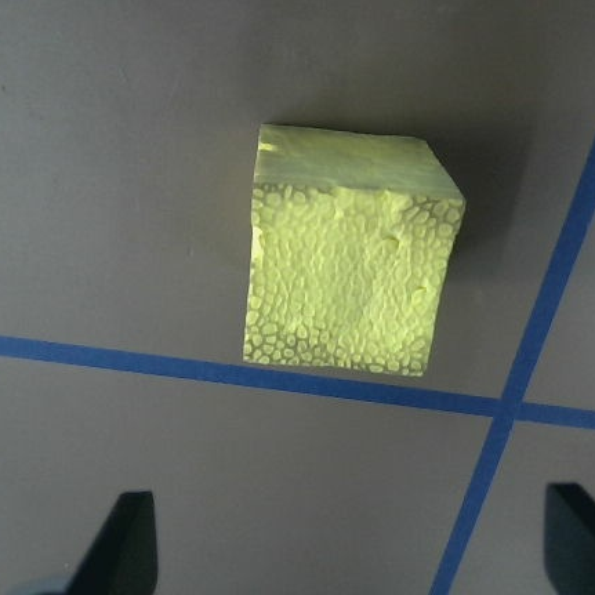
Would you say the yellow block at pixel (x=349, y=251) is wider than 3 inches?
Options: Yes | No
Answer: No
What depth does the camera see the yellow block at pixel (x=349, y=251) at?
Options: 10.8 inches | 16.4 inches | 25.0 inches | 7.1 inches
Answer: 7.1 inches
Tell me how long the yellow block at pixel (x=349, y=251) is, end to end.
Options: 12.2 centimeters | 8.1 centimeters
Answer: 8.1 centimeters
